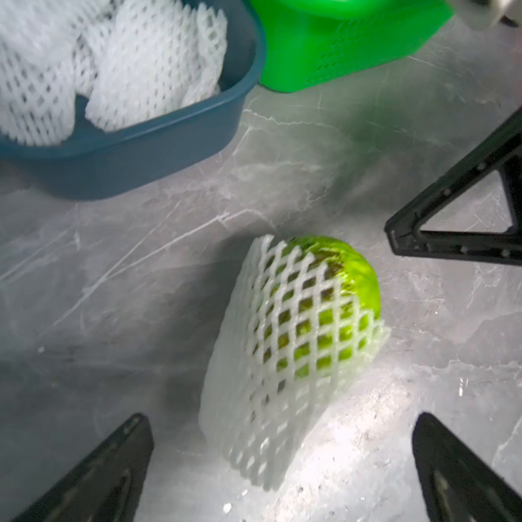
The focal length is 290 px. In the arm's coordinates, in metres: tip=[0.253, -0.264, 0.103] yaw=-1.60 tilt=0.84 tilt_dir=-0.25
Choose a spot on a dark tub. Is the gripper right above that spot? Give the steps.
Dark tub: pixel (156, 153)
Going straight down, the gripper lands at: (252, 403)
Error right in the picture ≈ -0.064 m
Error up in the picture ≈ 0.125 m
Picture right, in the arm's axes = (cos(yaw), sin(yaw)) = (cos(-1.60), sin(-1.60)) = (-0.029, -1.000)
Picture up, in the arm's axes = (-sin(yaw), cos(yaw)) = (1.000, -0.029)
Move = error right × picture right + error up × picture up = -0.064 × (-0.029, -1.000) + 0.125 × (1.000, -0.029) = (0.127, 0.060) m
Target = tip + move = (0.253, -0.264) + (0.127, 0.060) = (0.380, -0.204) m
Length of the move = √(0.127² + 0.060²) = 0.140 m
Lined up (within 0.02 m)? 0.140 ≥ 0.02, so no
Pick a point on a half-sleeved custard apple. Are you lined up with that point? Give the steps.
Half-sleeved custard apple: pixel (336, 279)
Going straight down, the gripper lands at: (252, 403)
Error right in the picture ≈ 0.027 m
Error up in the picture ≈ 0.054 m
Picture right, in the arm's axes = (cos(yaw), sin(yaw)) = (cos(-1.60), sin(-1.60)) = (-0.029, -1.000)
Picture up, in the arm's axes = (-sin(yaw), cos(yaw)) = (1.000, -0.029)
Move = error right × picture right + error up × picture up = 0.027 × (-0.029, -1.000) + 0.054 × (1.000, -0.029) = (0.053, -0.029) m
Target = tip + move = (0.253, -0.264) + (0.053, -0.029) = (0.306, -0.293) m
Length of the move = √(0.053² + (-0.029)²) = 0.060 m
Lined up (within 0.02 m)? 0.060 ≥ 0.02, so no
